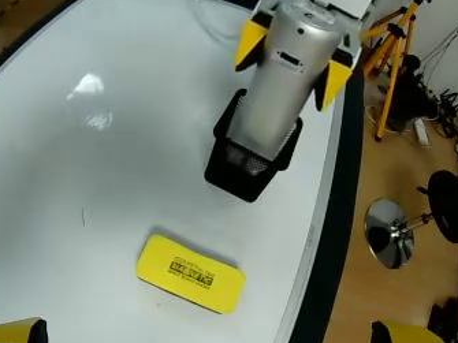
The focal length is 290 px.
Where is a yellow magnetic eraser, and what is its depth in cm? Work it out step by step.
Location: (194, 276)
Edge pixels: (141, 253), (239, 296)
Span in pixels = √((239 - 141)² + (296 - 253)²) = 107 px
Actual span ≈ 10.9 cm
Distance from the camera = focal length · actual span / span in pixels = 290 · 10.9 / 107 = 29.5 cm
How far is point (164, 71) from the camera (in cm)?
41.7
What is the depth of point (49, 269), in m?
0.28
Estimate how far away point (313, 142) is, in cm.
41.0
